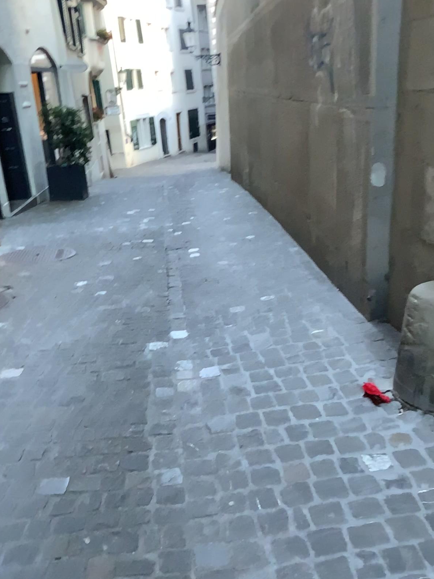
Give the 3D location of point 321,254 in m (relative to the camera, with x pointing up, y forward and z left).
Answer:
(0.27, 4.38, -0.78)

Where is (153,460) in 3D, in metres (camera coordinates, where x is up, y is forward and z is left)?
(-0.62, 2.14, 0.23)

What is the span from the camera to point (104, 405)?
255 cm

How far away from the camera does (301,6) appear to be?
4595mm

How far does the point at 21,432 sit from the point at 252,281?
2126mm

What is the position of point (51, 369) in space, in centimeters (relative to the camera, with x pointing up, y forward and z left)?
(-40, 292, 82)

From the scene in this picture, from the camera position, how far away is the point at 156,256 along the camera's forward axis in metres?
4.94

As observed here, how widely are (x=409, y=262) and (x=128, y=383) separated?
1490mm

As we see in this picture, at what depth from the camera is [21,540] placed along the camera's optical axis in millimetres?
1761

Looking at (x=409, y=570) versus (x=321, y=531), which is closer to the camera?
(x=409, y=570)

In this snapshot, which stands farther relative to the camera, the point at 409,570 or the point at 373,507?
the point at 373,507

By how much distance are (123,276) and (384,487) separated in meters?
2.98

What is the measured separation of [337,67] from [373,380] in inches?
77.5

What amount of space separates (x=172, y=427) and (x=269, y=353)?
0.77 m

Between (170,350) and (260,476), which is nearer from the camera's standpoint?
(260,476)

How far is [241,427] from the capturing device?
2.32m

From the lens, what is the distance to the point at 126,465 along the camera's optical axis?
211 cm

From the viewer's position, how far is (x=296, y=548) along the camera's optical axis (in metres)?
1.68

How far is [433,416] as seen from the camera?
2.26m

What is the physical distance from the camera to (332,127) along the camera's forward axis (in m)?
3.84

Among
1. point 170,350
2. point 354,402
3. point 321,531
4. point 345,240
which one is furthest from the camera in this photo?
point 345,240

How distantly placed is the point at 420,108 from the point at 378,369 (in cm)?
120

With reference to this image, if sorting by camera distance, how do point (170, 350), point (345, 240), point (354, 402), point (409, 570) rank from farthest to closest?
1. point (345, 240)
2. point (170, 350)
3. point (354, 402)
4. point (409, 570)
